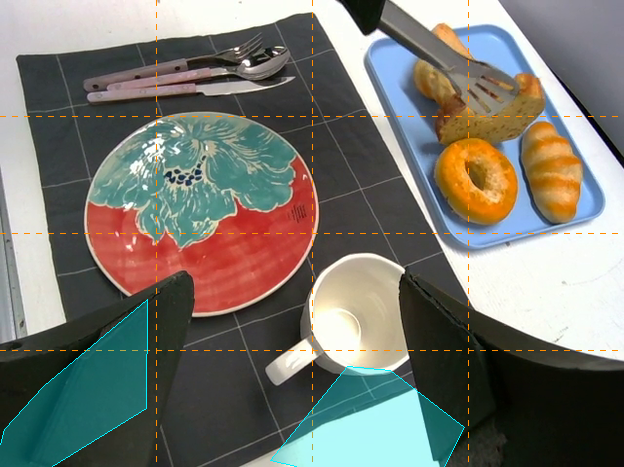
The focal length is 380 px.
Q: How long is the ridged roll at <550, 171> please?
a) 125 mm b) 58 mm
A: a
